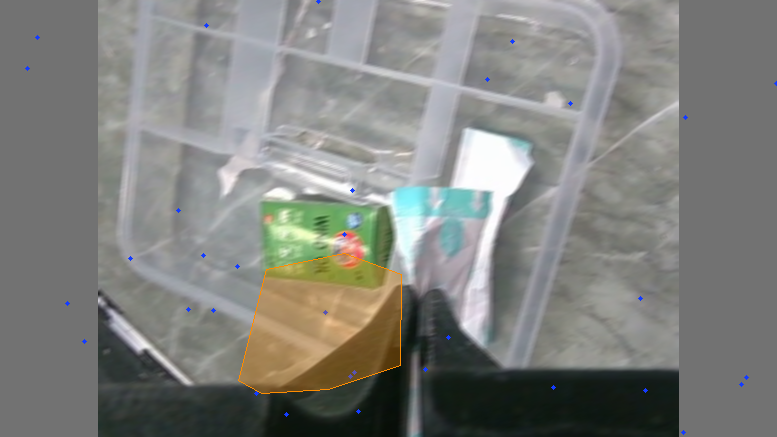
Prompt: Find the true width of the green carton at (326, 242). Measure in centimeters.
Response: 3.4 cm

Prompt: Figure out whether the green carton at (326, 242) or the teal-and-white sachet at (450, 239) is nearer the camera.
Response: the teal-and-white sachet

